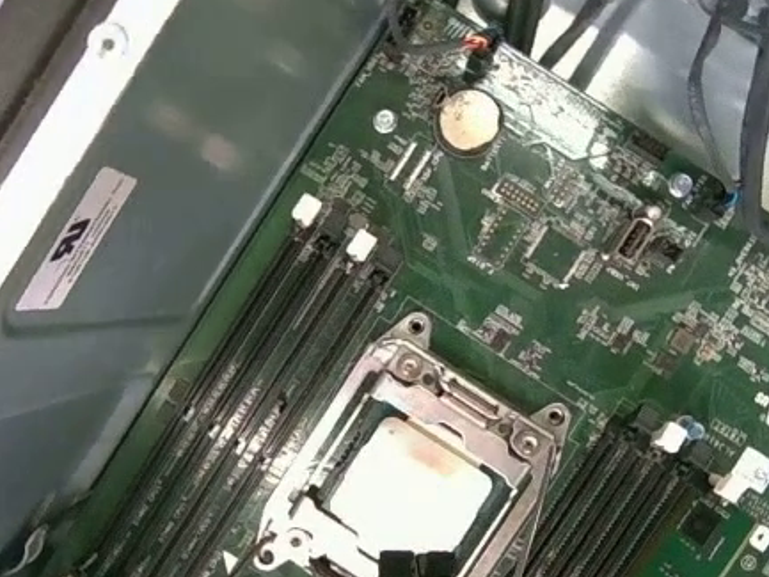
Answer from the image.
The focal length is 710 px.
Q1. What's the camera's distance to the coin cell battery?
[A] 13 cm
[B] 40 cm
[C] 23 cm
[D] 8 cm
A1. [C]

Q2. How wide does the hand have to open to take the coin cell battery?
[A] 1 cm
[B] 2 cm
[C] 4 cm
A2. [B]

